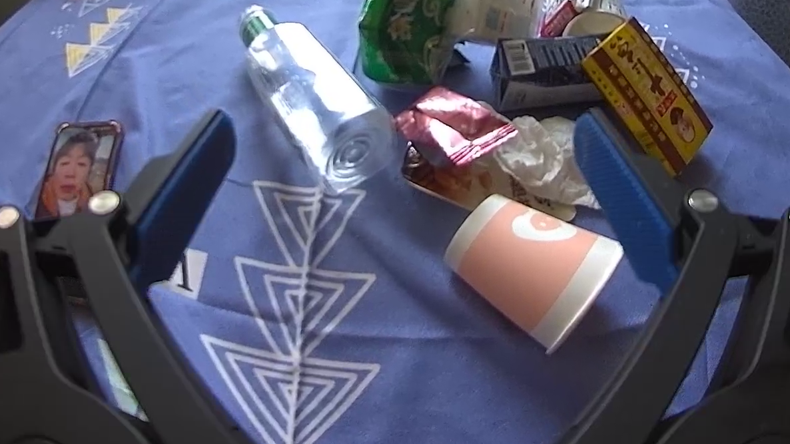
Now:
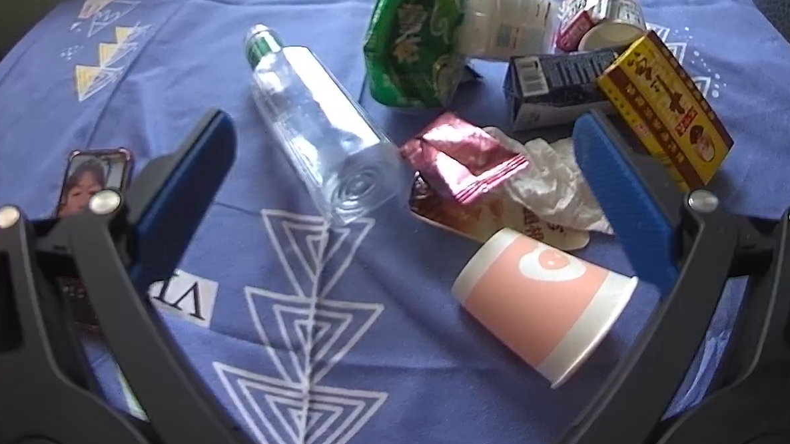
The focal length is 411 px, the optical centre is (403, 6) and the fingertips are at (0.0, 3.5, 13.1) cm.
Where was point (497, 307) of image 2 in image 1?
[490, 271]
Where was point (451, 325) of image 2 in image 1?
[444, 293]
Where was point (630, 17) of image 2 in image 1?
[612, 8]
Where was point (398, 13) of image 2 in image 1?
out of view
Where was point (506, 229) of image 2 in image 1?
[496, 195]
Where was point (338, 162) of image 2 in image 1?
[332, 131]
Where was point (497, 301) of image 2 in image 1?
[489, 264]
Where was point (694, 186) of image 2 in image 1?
[676, 166]
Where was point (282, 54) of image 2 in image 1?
[275, 33]
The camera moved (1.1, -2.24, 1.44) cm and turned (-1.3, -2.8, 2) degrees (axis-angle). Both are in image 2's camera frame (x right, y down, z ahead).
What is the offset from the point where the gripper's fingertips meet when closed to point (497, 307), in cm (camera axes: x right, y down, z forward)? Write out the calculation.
Match in image 1: (490, 271)
Lens distortion: too large to triangulate
Depth by eye ≈ 16.0 cm
Right of the camera ≈ 4.7 cm
Down from the camera ≈ 15.0 cm
Offset = (right, down, depth) - fingertips = (4.7, 15.0, 16.0) - (0.0, 3.5, 13.1) = (4.7, 11.5, 2.9) cm
Between the fingers? no
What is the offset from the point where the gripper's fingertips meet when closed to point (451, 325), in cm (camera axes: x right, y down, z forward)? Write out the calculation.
Match in image 1: (444, 293)
Lens distortion: too large to triangulate
Depth by eye ≈ 18.5 cm
Right of the camera ≈ 2.8 cm
Down from the camera ≈ 18.7 cm
Offset = (right, down, depth) - fingertips = (2.8, 18.7, 18.5) - (0.0, 3.5, 13.1) = (2.8, 15.2, 5.4) cm
Between the fingers? no
